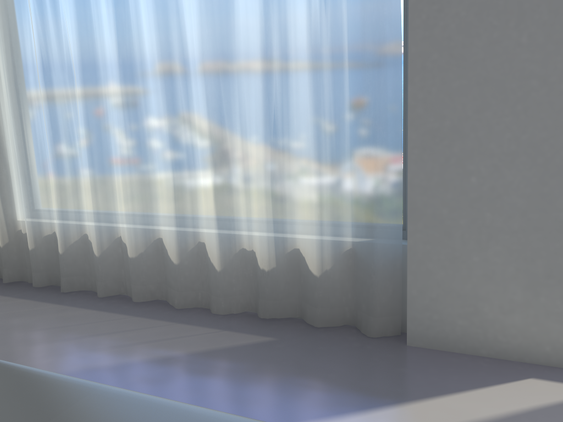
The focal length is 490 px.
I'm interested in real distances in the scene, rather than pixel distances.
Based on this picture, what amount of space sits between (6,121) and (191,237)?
5.69 ft

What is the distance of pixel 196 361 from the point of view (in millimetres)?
2459

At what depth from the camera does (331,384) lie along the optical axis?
2188 millimetres

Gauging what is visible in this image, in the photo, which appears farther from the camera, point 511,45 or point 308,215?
point 308,215

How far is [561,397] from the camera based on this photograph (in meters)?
2.02

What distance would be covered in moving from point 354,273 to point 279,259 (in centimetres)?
44

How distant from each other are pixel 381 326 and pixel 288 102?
131cm

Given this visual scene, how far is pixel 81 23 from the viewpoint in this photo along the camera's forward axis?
10.1ft

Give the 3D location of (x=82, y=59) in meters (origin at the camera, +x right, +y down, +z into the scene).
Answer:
(-1.27, -0.96, 3.10)

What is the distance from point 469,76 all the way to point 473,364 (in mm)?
1337

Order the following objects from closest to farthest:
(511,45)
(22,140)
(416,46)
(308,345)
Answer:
(511,45) < (416,46) < (308,345) < (22,140)

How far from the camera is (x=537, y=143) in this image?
6.95 feet

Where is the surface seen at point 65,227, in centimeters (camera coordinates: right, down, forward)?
(-153, 12, 345)

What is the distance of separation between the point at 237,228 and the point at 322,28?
122 cm

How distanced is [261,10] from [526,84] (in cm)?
135

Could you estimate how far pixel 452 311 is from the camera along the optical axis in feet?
7.89

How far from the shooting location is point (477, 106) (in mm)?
2188

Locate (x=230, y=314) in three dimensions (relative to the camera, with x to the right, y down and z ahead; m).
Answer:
(-0.32, 0.64, 3.05)

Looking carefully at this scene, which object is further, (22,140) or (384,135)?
(22,140)

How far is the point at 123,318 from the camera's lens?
10.0ft

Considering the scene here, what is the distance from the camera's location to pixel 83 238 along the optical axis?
3.47 metres

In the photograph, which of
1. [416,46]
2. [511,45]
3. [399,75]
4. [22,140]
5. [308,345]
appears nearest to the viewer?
[511,45]

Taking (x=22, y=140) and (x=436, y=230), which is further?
(x=22, y=140)
